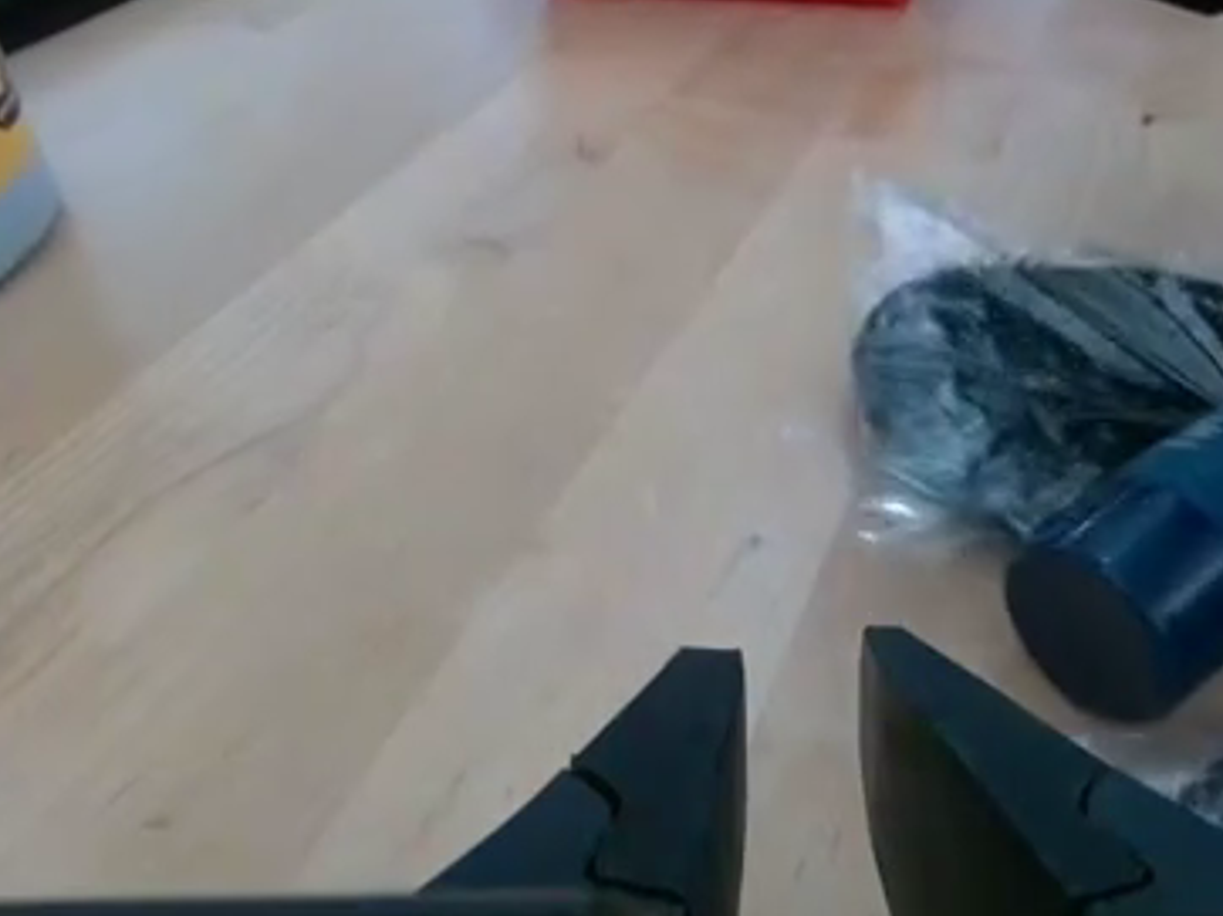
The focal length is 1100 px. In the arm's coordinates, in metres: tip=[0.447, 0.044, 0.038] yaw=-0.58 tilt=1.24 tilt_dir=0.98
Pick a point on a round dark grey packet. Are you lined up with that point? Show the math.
Round dark grey packet: at (1032, 366)
Where the gripper would land if it went straight down: (766, 887)
Error right in the picture ≈ 0.053 m
Error up in the picture ≈ 0.097 m
Picture right, in the arm's axes = (cos(yaw), sin(yaw)) = (cos(-0.58), sin(-0.58)) = (0.836, -0.548)
Picture up, in the arm's axes = (-sin(yaw), cos(yaw)) = (0.548, 0.836)
Move = error right · picture right + error up · picture up = 0.053 · (0.836, -0.548) + 0.097 · (0.548, 0.836) = (0.097, 0.052) m
New position = tip + move = (0.447, 0.044) + (0.097, 0.052) = (0.544, 0.096) m
Distance to move = √(0.097² + 0.052²) = 0.110 m
Lined up (within 0.02 m)? 0.110 ≥ 0.02, so no
